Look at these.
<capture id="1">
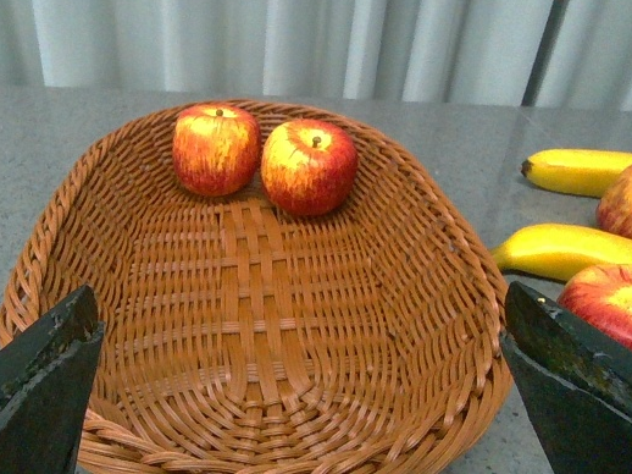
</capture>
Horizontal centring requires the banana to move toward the left.
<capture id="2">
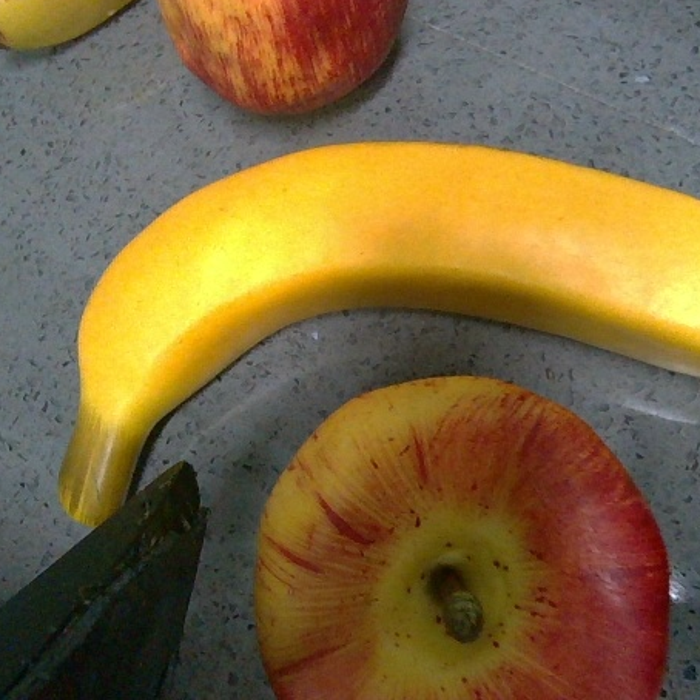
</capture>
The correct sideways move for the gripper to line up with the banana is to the left.
